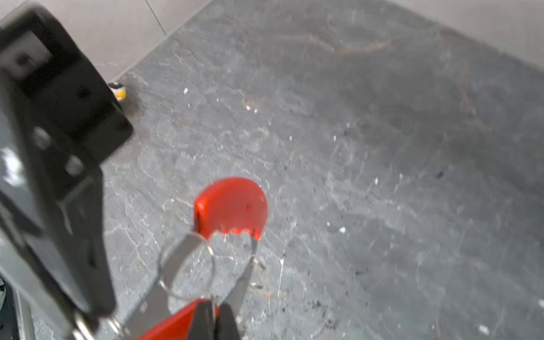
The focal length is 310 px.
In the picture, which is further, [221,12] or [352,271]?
[221,12]

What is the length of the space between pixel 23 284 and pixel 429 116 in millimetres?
436

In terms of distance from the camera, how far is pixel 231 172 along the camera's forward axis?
43.6cm

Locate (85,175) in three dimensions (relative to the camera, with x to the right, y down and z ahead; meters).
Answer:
(-0.083, 0.003, 0.123)

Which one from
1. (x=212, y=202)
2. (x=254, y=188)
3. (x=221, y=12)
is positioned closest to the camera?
(x=212, y=202)

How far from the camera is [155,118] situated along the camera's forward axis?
0.51 metres

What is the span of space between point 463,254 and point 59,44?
1.265 ft

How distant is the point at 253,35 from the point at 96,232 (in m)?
0.50

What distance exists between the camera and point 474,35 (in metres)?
0.45

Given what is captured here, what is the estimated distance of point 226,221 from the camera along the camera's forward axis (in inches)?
5.30

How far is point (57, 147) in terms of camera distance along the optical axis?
110mm

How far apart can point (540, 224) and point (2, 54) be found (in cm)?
44.5

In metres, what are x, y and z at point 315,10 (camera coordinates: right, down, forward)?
(0.070, -0.261, 0.533)

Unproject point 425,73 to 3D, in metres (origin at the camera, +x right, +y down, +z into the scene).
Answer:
(0.197, -0.122, 0.441)

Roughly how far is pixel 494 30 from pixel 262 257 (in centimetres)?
40.3

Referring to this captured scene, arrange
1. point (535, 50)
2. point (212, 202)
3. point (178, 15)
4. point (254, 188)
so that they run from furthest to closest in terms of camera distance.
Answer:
point (178, 15) → point (535, 50) → point (254, 188) → point (212, 202)

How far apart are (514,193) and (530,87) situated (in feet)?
0.42

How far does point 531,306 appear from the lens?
329 mm

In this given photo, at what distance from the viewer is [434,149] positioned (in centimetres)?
39.9

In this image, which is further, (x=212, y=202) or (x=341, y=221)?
(x=341, y=221)

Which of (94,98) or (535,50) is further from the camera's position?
(535,50)

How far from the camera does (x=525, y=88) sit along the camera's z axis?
0.41 meters

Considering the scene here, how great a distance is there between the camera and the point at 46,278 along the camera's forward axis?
0.08 metres
